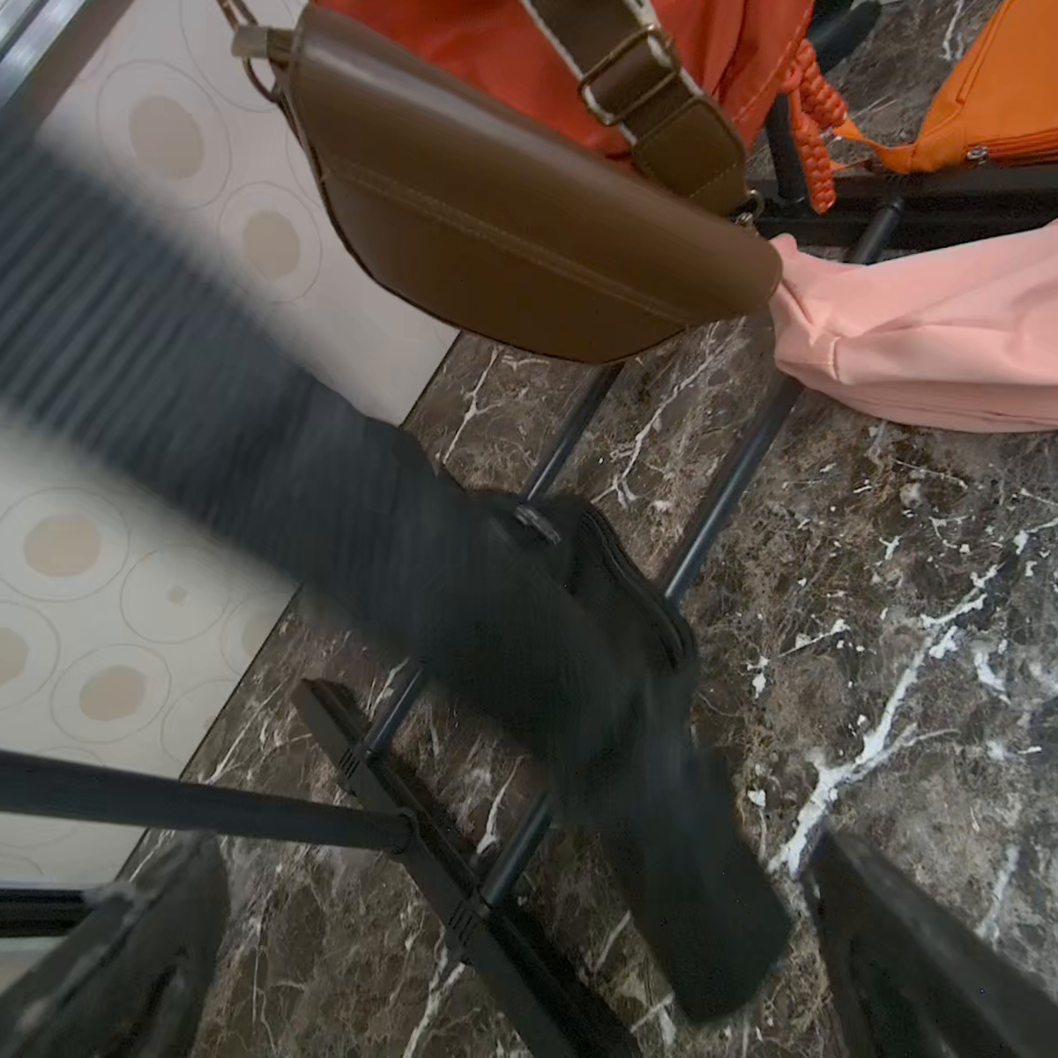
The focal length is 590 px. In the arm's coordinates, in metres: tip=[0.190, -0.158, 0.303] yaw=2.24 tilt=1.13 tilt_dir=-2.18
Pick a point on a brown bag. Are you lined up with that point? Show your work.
Brown bag: at (540, 248)
Spot straight below the gripper: (830, 914)
Offset right in the image ≈ -0.016 m
Offset up in the image ≈ 0.224 m
Image right, in the arm's axes = (cos(yaw), sin(yaw)) = (cos(2.24), sin(2.24)) = (-0.620, 0.784)
Image up, in the arm's axes = (-sin(yaw), cos(yaw)) = (-0.784, -0.620)
Move = offset right * image right + offset up * image up = -0.016 * (-0.620, 0.784) + 0.224 * (-0.784, -0.620) = (-0.166, -0.151) m
Goal = tip + move = (0.190, -0.158) + (-0.166, -0.151) = (0.024, -0.309) m
Length of the move = sqrt((-0.166)^2 + (-0.151)^2) = 0.224 m
Lined up (within 0.02 m)? 0.224 >= 0.02, so no
